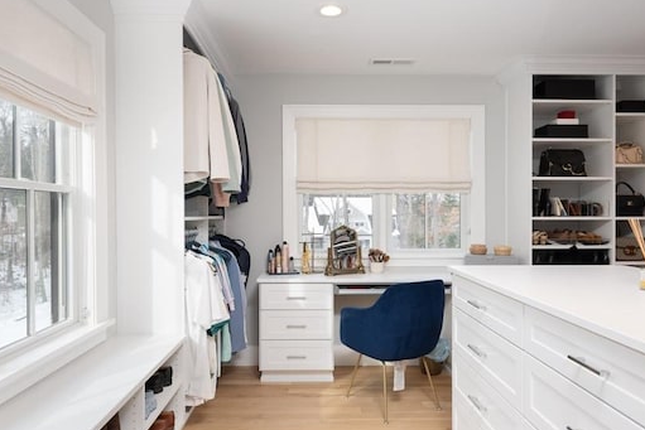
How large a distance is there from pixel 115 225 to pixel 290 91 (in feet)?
6.44

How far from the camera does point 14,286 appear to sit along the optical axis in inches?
67.4

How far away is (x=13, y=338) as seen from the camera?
1.68 meters

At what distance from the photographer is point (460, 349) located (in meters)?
2.08

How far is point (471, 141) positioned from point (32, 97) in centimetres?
321

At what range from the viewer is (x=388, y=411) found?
107 inches

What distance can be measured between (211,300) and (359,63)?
7.11ft

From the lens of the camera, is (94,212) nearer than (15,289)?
No

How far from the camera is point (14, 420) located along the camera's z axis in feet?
4.66

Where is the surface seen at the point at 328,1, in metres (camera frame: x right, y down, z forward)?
(0.03, -1.18, 2.46)

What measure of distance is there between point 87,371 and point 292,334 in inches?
63.1

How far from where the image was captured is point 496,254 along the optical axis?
3590 millimetres

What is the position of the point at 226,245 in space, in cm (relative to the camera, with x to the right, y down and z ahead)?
(-71, 22, 323)

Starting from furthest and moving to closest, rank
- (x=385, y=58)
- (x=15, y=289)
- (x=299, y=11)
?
(x=385, y=58) → (x=299, y=11) → (x=15, y=289)

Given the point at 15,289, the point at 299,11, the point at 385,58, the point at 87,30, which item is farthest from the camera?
the point at 385,58

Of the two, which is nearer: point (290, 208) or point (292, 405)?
point (292, 405)

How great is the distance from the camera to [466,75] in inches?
149

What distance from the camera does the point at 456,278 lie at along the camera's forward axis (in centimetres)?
212

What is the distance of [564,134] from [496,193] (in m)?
0.69

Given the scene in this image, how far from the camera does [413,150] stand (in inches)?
149

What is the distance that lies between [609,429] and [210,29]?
9.12 feet

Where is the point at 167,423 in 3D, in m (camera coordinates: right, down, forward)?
(-0.78, 1.05, 2.20)

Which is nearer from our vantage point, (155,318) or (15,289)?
(15,289)
